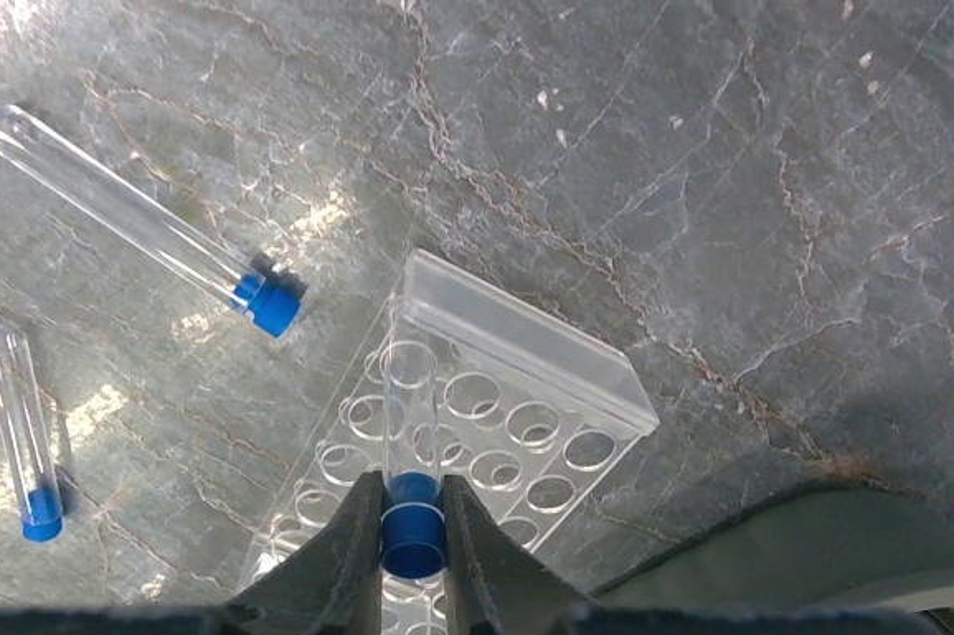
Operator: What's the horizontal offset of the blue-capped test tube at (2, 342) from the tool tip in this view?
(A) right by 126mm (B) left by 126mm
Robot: B
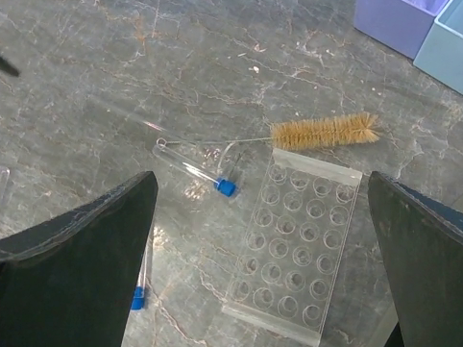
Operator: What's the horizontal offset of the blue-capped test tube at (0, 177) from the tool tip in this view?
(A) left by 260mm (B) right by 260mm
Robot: A
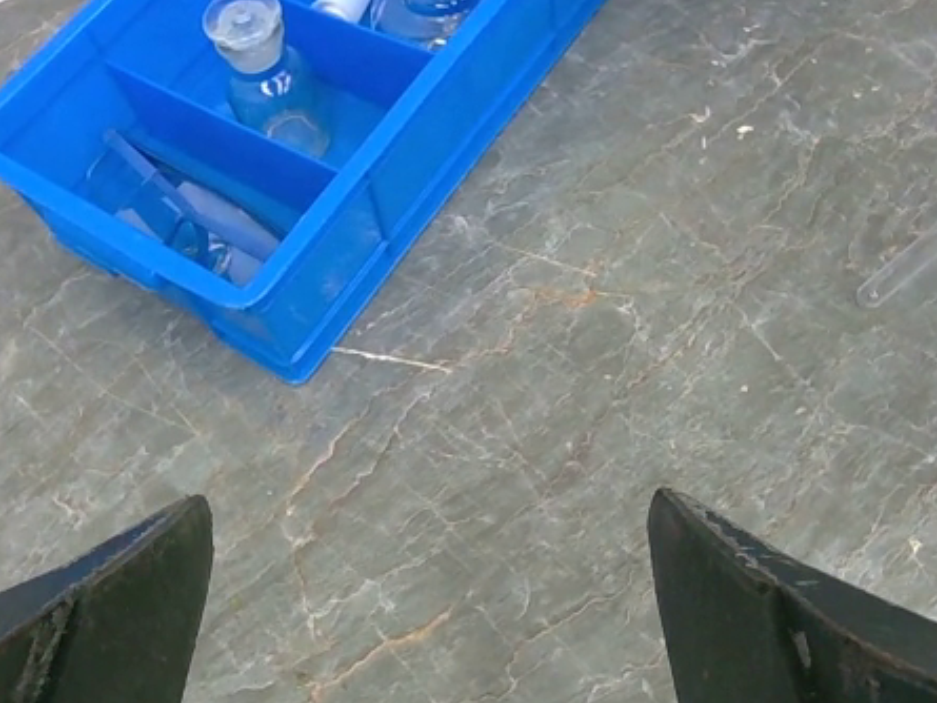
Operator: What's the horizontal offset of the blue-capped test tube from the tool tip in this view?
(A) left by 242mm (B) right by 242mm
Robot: B
